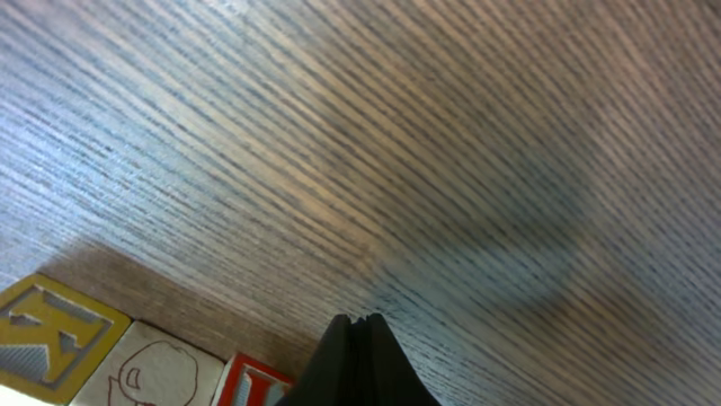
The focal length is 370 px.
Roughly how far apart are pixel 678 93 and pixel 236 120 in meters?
0.107

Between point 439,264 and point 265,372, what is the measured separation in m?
0.066

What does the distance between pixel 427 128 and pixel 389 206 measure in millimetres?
23

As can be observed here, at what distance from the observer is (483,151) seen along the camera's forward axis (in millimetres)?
92

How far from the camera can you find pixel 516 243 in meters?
0.102

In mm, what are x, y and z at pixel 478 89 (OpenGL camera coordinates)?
(28, 27, -86)

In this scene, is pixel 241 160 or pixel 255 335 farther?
pixel 255 335

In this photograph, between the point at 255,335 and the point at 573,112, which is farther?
the point at 255,335

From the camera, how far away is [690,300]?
0.112m

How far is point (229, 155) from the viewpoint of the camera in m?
0.091

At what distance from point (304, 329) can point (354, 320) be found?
0.051 ft

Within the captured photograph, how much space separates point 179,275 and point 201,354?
29mm

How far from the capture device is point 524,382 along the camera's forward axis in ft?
0.406

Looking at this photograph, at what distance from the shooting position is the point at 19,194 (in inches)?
3.68

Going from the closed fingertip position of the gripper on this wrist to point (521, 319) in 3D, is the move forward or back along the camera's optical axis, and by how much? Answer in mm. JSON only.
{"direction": "forward", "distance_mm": 18}

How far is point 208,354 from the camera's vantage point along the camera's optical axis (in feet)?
0.380

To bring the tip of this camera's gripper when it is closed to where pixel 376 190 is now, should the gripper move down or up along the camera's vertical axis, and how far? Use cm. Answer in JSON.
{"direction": "up", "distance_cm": 3.7}

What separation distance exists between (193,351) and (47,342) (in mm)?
37

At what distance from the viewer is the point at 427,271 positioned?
4.15 inches

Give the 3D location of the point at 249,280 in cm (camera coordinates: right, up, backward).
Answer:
(-3.2, -2.2, -10.5)

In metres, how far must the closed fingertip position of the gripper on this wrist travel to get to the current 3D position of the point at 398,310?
0.020

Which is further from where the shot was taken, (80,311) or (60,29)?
(80,311)

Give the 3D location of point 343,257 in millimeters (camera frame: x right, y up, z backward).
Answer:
(-5, -15, -103)

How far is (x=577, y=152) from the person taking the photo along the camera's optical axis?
93mm

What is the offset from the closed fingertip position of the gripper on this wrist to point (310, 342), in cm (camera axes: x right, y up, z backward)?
(-1.5, -1.0, -1.9)
